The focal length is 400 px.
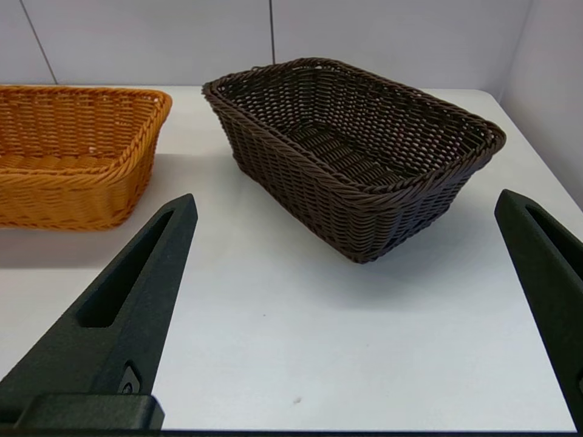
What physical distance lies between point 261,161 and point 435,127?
0.224 meters

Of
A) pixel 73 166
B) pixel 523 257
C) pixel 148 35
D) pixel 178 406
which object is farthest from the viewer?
pixel 148 35

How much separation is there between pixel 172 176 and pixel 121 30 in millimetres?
392

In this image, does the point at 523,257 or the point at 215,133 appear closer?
the point at 523,257

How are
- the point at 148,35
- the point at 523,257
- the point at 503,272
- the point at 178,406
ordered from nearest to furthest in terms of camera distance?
the point at 523,257, the point at 178,406, the point at 503,272, the point at 148,35

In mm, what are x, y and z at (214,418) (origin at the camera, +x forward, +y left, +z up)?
(284, 58, -151)

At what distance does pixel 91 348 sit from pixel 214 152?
541 mm

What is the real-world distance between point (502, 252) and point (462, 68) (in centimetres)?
47.1

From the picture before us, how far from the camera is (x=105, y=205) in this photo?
0.409 metres

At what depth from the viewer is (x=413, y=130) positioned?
524 millimetres

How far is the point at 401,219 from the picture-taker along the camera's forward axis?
0.384 metres

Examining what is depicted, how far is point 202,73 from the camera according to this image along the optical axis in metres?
0.782

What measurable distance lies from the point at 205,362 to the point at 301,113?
0.445m

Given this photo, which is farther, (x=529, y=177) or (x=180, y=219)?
(x=529, y=177)

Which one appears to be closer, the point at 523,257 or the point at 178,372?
the point at 523,257

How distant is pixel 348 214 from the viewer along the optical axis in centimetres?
37.2

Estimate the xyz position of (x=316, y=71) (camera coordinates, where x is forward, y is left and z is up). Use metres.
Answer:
(0.616, -0.038, 0.228)

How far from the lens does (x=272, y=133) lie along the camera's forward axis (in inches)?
15.74

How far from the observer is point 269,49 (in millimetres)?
753

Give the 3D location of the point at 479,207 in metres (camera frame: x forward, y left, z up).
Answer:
(0.522, -0.250, 0.015)

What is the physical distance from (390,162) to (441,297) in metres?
0.233

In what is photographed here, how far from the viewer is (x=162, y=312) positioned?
0.329ft

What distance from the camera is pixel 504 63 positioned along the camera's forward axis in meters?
0.764
